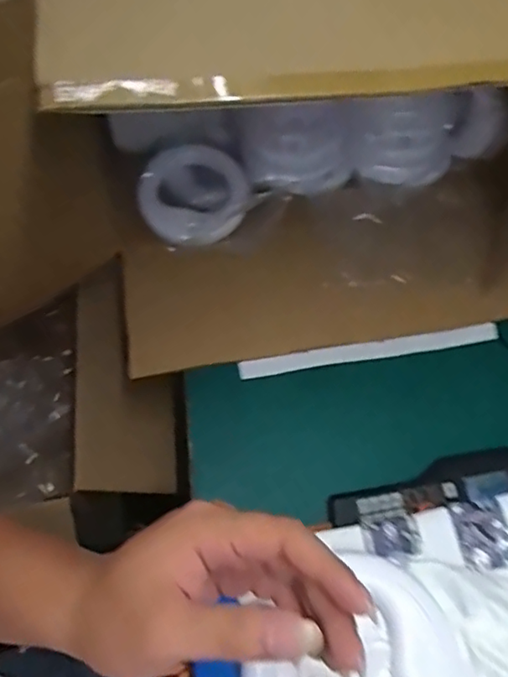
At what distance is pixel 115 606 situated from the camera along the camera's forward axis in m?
0.272

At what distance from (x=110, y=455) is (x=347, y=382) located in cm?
31.3

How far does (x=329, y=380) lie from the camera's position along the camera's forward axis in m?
0.691

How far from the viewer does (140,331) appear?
672 millimetres

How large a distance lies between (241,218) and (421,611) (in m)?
0.467

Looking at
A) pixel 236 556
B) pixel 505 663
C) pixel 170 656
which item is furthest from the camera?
pixel 505 663

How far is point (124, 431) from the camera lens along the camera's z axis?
750 millimetres

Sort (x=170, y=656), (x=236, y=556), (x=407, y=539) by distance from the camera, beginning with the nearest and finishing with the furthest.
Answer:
(x=170, y=656), (x=236, y=556), (x=407, y=539)

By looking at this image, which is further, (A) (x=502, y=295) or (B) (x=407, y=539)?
(A) (x=502, y=295)

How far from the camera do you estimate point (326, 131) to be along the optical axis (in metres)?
0.671

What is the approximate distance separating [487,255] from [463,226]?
0.049m

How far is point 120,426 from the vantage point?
0.747 metres

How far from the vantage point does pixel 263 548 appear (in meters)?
0.271

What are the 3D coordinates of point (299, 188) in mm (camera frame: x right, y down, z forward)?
(60, -198, 751)

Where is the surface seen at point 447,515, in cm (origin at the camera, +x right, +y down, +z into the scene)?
(14.0, 12.8, 41.9)

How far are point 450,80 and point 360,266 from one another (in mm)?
325

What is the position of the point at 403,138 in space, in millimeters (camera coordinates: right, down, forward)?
(185, -247, 700)

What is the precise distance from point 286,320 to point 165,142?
32.3 cm

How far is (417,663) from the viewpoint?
36.1cm

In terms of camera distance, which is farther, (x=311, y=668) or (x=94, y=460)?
(x=94, y=460)

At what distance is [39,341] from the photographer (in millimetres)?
1071

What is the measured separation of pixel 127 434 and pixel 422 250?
44.0cm

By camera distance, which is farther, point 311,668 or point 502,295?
point 502,295
